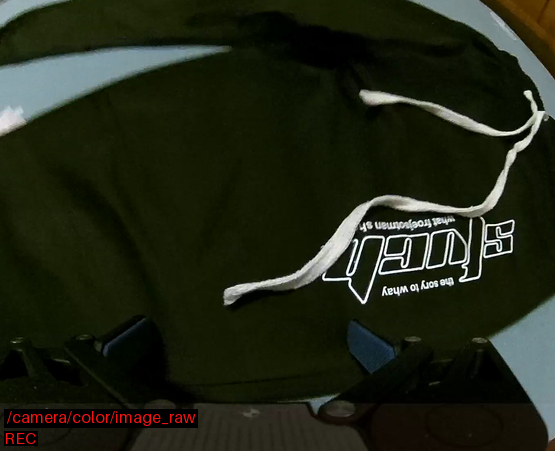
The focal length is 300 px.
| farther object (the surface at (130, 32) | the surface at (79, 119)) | The surface at (130, 32) |
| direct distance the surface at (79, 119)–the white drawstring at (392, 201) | 0.24 metres |
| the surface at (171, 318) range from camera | 0.15 metres |
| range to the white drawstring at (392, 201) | 0.18 metres |
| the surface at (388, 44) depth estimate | 0.23 metres |
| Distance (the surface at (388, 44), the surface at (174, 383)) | 0.31 metres |
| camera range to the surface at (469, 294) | 0.16 metres |
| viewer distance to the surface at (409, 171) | 0.19 metres |
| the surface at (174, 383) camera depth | 0.13 metres |
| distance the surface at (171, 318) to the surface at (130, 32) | 0.31 metres |
